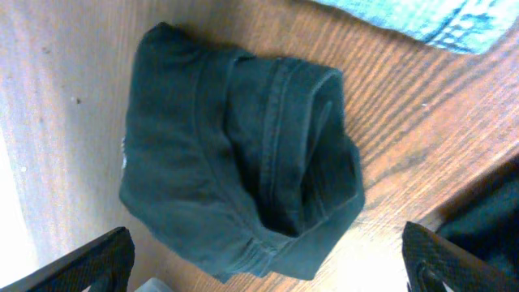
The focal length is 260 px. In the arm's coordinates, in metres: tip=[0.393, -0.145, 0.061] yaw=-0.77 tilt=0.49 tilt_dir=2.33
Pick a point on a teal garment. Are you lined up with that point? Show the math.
Teal garment: pixel (460, 25)
Where the gripper would land: (293, 191)
Offset right in the image ≈ 0.048 m
Offset up in the image ≈ 0.071 m
Image right, in the arm's axes = (cos(yaw), sin(yaw)) = (cos(-0.77), sin(-0.77)) = (0.718, -0.696)
Image up, in the arm's axes = (-sin(yaw), cos(yaw)) = (0.696, 0.718)
Move = offset right × image right + offset up × image up = 0.048 × (0.718, -0.696) + 0.071 × (0.696, 0.718) = (0.084, 0.018) m
New position = tip + move = (0.393, -0.145) + (0.084, 0.018) = (0.477, -0.127) m
Length of the move = √(0.084² + 0.018²) = 0.086 m
Lined up (within 0.02 m)? 0.086 ≥ 0.02, so no
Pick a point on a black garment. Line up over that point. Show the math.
Black garment: pixel (242, 190)
Where the gripper would land: (293, 191)
Offset right in the image ≈ -0.026 m
Offset up in the image ≈ -0.006 m
Image right, in the arm's axes = (cos(yaw), sin(yaw)) = (cos(-0.77), sin(-0.77)) = (0.718, -0.696)
Image up, in the arm's axes = (-sin(yaw), cos(yaw)) = (0.696, 0.718)
Move = offset right × image right + offset up × image up = -0.026 × (0.718, -0.696) + (-0.006) × (0.696, 0.718) = (-0.023, 0.014) m
New position = tip + move = (0.393, -0.145) + (-0.023, 0.014) = (0.370, -0.131) m
Length of the move = √((-0.023)² + 0.014²) = 0.027 m
Already lined up (within 0.02 m)? 0.027 ≥ 0.02, so no
